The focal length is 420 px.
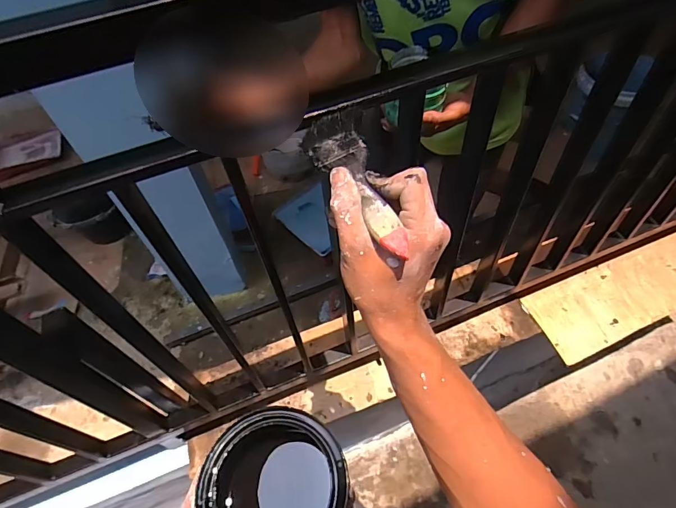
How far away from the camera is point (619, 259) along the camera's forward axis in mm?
1046

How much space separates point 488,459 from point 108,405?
0.584 metres

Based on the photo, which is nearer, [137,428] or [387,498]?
[137,428]

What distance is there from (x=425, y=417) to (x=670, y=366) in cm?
157.9

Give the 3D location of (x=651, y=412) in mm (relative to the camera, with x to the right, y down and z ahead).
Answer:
(1036, 524, 1381)

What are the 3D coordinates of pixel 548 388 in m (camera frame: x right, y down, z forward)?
(0.733, 0.467, 1.459)

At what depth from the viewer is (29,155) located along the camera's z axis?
2173 mm

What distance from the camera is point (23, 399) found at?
4.563 ft

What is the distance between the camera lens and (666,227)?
1005mm

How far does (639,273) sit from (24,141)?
105.76 inches

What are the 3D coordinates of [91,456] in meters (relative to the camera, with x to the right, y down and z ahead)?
(-0.442, 0.362, 0.749)

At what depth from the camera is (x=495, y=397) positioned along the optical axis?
4.822 ft

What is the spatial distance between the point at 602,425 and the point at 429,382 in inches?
54.38

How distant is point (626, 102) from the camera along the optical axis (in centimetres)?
64.3

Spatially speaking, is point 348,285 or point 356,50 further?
point 356,50

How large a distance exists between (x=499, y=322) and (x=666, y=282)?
1.420 ft

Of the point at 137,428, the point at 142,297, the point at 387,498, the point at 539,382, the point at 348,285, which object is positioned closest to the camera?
the point at 348,285

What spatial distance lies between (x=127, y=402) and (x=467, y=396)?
61.2 cm

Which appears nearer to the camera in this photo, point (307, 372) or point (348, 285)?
point (348, 285)

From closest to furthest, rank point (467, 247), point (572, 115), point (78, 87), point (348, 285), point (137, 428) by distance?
point (348, 285) → point (572, 115) → point (137, 428) → point (467, 247) → point (78, 87)

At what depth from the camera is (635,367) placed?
58.12 inches

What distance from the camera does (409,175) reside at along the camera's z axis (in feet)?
1.009

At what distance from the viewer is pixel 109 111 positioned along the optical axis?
1026 millimetres
